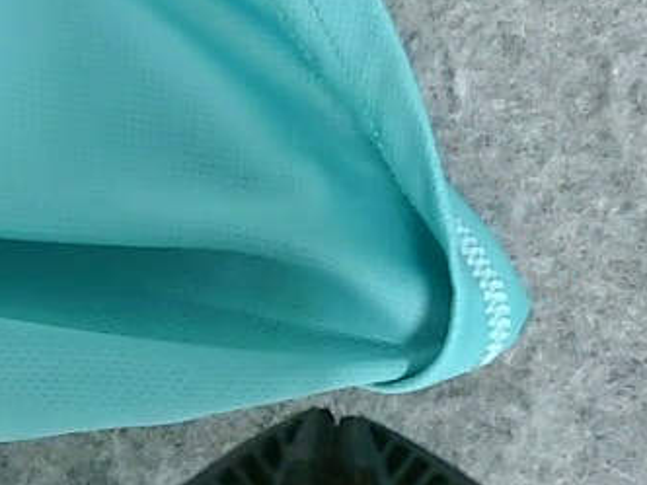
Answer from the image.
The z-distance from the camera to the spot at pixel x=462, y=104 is 17.7cm.
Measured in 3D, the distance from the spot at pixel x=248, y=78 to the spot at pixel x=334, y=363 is 5.2cm.
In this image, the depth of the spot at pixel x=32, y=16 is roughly 16.2cm.
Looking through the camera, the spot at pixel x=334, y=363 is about 14.9cm away.
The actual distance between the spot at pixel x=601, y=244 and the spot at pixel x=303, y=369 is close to 6.6cm.
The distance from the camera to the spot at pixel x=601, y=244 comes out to 17.2cm.
